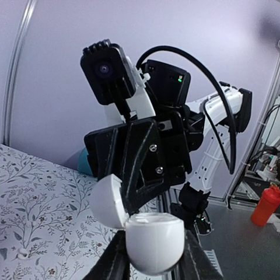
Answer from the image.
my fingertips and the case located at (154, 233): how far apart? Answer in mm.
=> roughly 23 mm
